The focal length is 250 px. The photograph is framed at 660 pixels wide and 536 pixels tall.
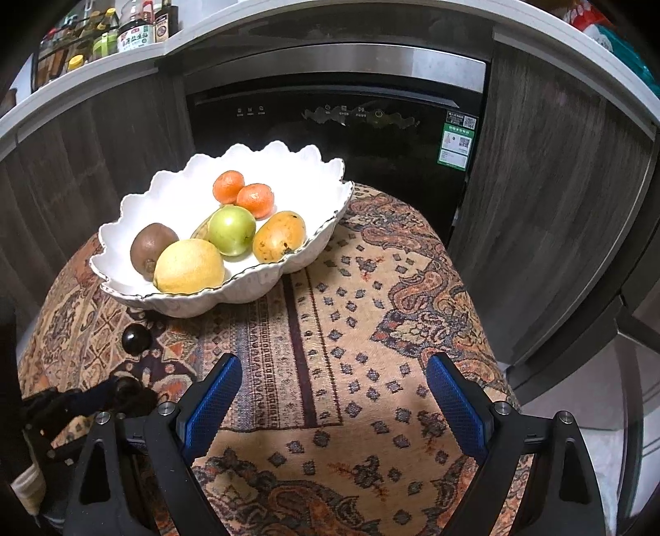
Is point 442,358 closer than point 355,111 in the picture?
Yes

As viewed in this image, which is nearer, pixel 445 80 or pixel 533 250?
pixel 445 80

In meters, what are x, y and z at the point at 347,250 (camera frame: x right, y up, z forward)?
(0.015, 0.033, 0.257)

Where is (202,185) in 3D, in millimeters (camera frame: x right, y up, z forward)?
(-186, 140, 309)

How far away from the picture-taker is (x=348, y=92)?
0.996 feet

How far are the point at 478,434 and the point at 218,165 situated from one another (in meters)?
0.398

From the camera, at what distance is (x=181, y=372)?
0.544ft

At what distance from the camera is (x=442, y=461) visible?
120 millimetres

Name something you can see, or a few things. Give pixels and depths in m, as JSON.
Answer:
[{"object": "white scalloped bowl", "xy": [313, 243], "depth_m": 0.173}, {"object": "patterned cloth", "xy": [371, 330], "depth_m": 0.193}]

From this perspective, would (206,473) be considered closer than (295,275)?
Yes

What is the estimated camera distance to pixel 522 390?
493 mm

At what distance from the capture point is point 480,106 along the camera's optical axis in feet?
0.785

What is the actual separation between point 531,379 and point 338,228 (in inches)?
24.14

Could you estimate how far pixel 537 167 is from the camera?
25.1 cm

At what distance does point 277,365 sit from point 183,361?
0.265 ft

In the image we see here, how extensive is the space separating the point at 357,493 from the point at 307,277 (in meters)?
0.182

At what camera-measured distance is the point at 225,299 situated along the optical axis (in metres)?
0.161

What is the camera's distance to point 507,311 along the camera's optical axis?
455mm
